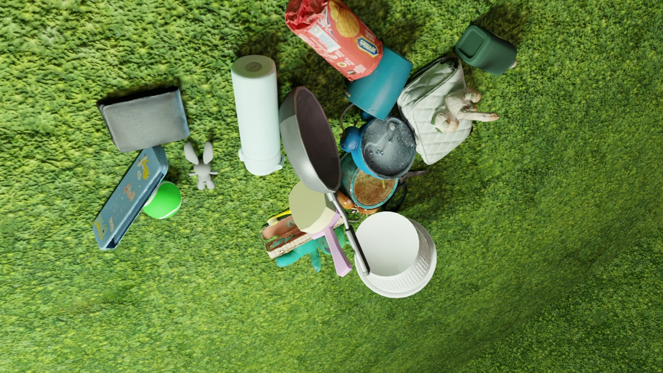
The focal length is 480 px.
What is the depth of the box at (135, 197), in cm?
76.5
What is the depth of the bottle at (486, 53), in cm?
86.5
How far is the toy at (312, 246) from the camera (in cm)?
106.7
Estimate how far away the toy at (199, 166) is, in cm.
80.5
